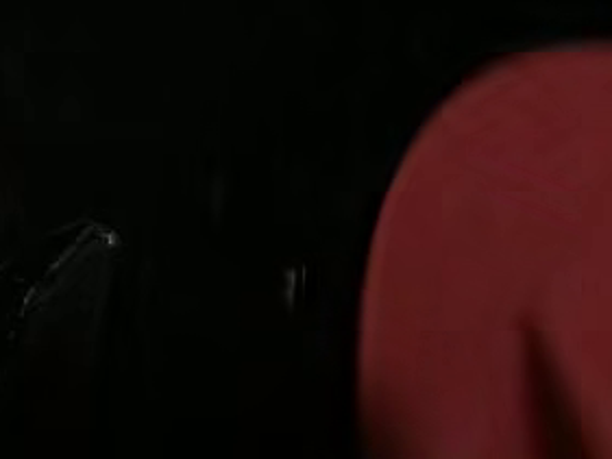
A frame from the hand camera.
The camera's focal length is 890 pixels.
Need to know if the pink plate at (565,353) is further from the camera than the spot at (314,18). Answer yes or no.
no
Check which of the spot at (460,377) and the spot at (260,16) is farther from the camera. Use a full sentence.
Comparing the spot at (260,16) and the spot at (460,377), the more distant object is the spot at (260,16).
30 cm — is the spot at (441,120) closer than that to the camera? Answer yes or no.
yes
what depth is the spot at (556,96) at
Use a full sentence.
From the look of it, the spot at (556,96) is 18.4 cm from the camera.
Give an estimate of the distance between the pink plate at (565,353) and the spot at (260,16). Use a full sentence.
The pink plate at (565,353) and the spot at (260,16) are 9.8 cm apart.
